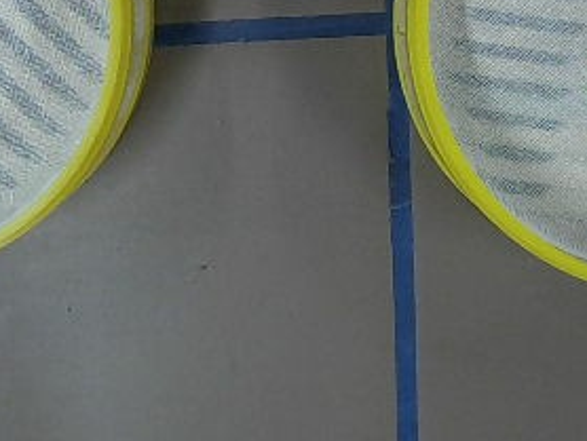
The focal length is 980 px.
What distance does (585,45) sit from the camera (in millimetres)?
411

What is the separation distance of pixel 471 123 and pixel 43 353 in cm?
22.9

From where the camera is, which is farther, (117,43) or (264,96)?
(264,96)

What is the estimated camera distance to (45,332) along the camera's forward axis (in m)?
0.472

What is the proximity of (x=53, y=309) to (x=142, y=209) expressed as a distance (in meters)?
0.065

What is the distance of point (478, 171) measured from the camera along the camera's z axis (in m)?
0.421

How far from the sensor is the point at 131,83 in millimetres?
408

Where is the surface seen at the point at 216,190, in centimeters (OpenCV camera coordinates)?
(-3.6, -1.4, 45.4)

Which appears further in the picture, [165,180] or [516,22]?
[165,180]

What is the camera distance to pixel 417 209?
0.456m

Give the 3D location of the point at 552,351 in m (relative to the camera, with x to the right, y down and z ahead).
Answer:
(0.123, 0.062, 0.473)

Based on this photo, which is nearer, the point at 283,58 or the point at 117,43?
the point at 117,43

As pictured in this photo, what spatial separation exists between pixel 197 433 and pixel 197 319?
0.058 meters

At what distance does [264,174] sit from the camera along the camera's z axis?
0.452 m

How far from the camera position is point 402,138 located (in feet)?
1.469

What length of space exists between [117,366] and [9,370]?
5.2 centimetres

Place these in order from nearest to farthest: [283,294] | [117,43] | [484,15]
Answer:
[117,43] → [484,15] → [283,294]

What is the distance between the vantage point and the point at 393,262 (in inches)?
18.21

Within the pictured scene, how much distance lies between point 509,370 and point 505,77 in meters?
0.147

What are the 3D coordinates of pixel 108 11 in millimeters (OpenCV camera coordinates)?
(-77, -87, 405)

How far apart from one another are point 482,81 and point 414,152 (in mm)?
52

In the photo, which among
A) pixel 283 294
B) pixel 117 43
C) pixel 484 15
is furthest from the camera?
pixel 283 294

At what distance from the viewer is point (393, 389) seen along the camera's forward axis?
47.8 cm
